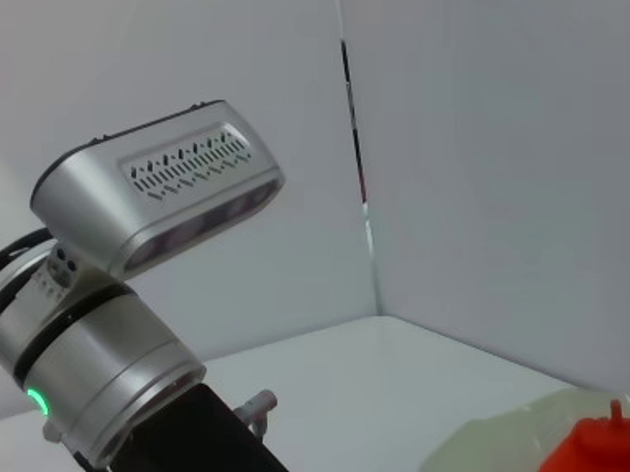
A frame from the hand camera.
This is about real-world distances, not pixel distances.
Between pixel x=274, y=133 and pixel x=504, y=30, the distance is 27.7 cm.
Out of pixel x=274, y=133 and pixel x=519, y=425, the one further from the camera is pixel x=274, y=133.
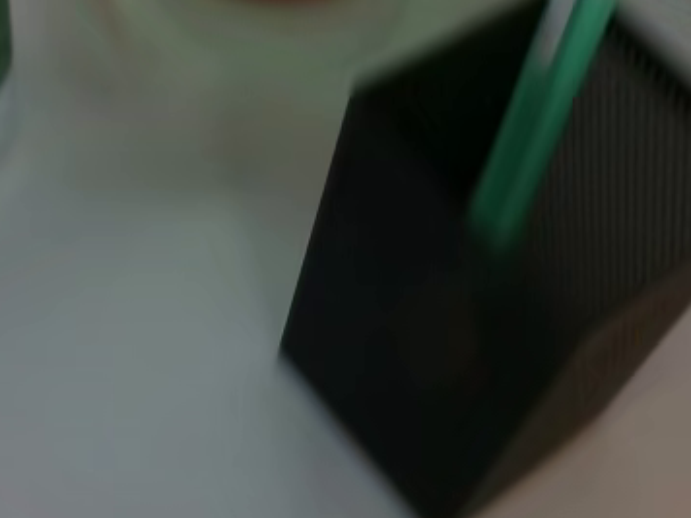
Between pixel x=573, y=476 and pixel x=296, y=326, the distance is 9.1 cm.
